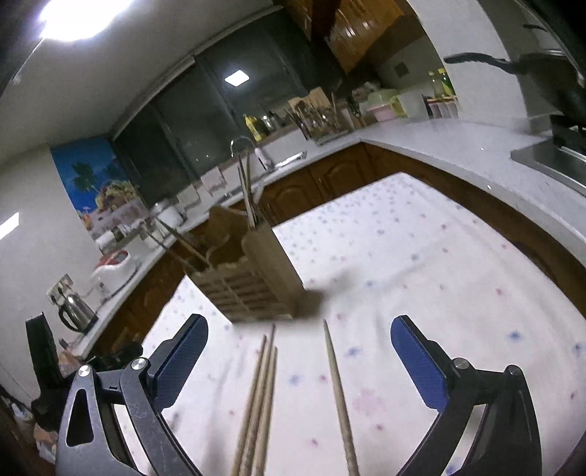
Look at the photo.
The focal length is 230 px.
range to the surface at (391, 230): 37 cm
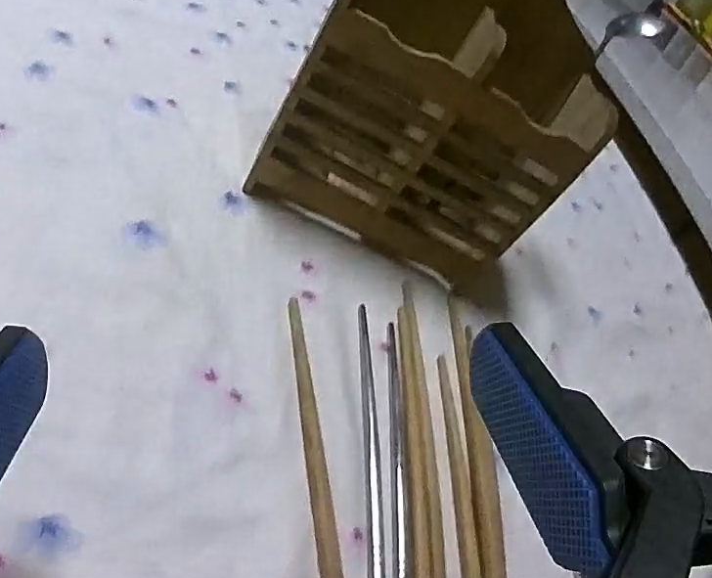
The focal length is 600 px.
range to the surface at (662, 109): 72 cm
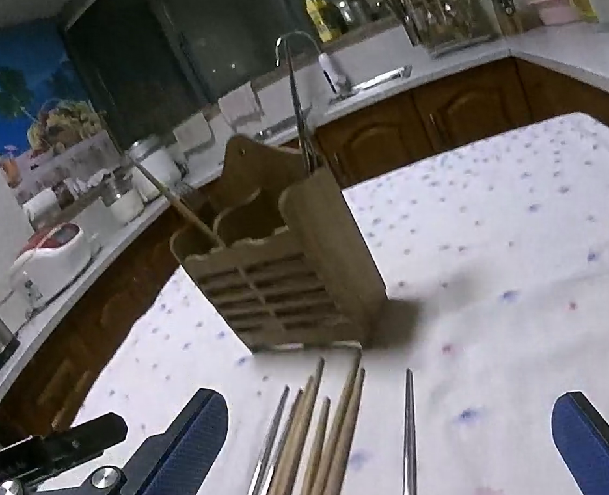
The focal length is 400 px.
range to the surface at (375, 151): 132 cm
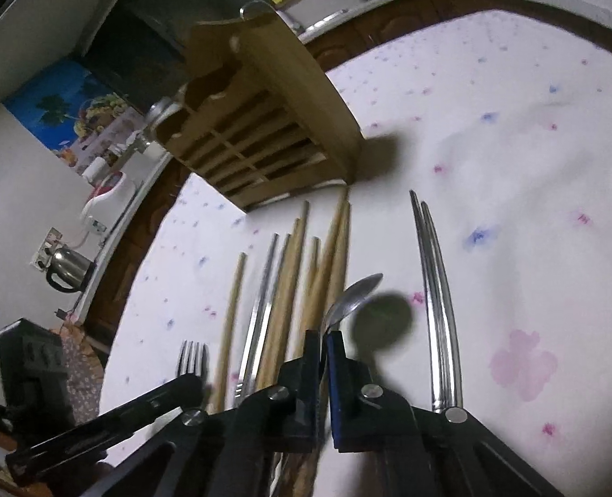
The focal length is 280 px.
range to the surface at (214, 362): 19 cm
